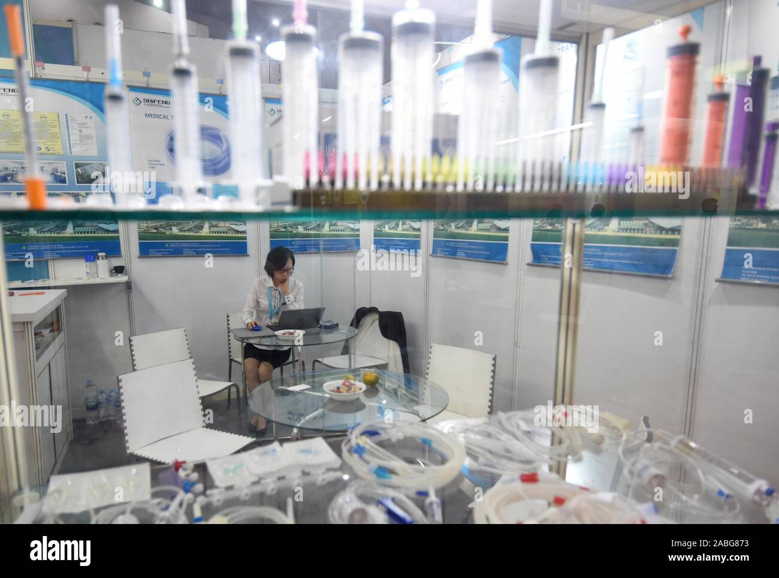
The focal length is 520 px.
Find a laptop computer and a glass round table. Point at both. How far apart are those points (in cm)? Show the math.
Laptop computer: at (299, 319), depth ~ 290.5 cm
Glass round table: at (351, 413), depth ~ 192.8 cm
Gap in the image plane ~ 46.3 cm
Depth gap = 290.5 - 192.8 = 97.7 cm
Total distance = sqrt(gap in the image plane**2 + depth gap**2) = sqrt(46.3**2 + 97.7**2) = 108.1 cm
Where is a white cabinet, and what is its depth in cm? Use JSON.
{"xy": [41, 379], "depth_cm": 236.3}
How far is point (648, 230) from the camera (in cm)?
210.8
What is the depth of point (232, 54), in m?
0.85
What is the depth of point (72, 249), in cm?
316.1
